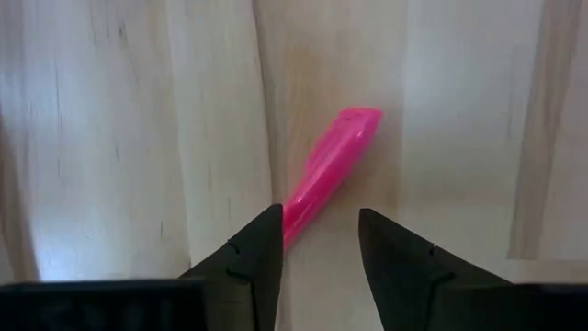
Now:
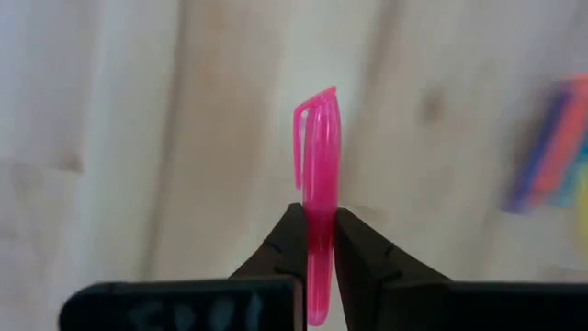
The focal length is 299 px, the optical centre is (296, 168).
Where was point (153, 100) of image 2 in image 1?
[249, 171]
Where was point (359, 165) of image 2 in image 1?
[547, 195]
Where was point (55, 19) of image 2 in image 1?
[133, 109]
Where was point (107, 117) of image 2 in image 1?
[204, 202]
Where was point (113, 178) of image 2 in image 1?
hidden
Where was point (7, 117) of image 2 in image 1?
[113, 223]
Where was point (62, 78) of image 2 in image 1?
[151, 171]
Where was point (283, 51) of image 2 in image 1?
[399, 63]
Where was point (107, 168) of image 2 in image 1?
hidden
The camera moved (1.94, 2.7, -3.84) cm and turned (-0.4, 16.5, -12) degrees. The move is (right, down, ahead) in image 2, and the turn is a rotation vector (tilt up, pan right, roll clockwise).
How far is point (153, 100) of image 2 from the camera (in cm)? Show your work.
Same point in image 1: (249, 171)
Lens distortion: small
Without the rotation = (249, 171) rotated by (0.4, -16.5, 12) degrees = (155, 149)
Shift in y = 149 - 100 = 49 px
Pixels from centre = 149 - 168 = -19 px
Depth = (focal length * move down - pixels from centre * move ahead) / shift = (299 * 2.7 - (-19) * (-3.84)) / 49 = (807.3 - 72.96) / 49 = 734.34 / 49 = 15.0 cm
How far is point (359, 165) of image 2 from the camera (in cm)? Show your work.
Same point in image 1: (547, 195)
Lens distortion: small
Without the rotation = (547, 195) rotated by (0.4, -16.5, 12) degrees = (418, 224)
Shift in x = 418 - 359 = 59 px
Pixels from centre = 418 - 296 = 122 px
Depth = (focal length * move right - pixels from centre * move ahead) / shift = (299 * 1.94 - 122 * (-3.84)) / 59 = (580.06 - (-468.48)) / 59 = 1048.54 / 59 = 17.8 cm
